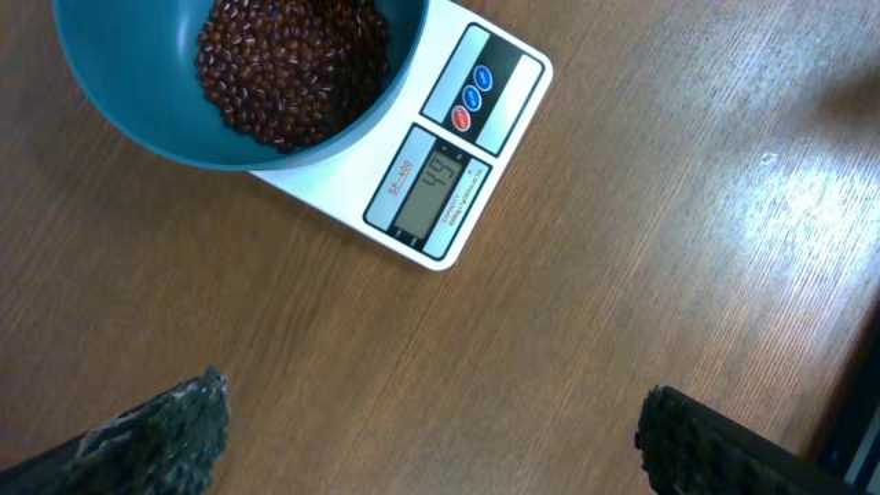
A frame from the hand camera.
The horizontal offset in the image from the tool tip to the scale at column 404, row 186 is twenty-two millimetres to the left.
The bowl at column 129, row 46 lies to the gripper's left.
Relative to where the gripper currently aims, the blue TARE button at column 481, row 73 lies twenty-five millimetres to the right and forty-eight millimetres up.
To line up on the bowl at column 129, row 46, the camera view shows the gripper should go up.
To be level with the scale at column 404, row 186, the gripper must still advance one hundred ninety millimetres.
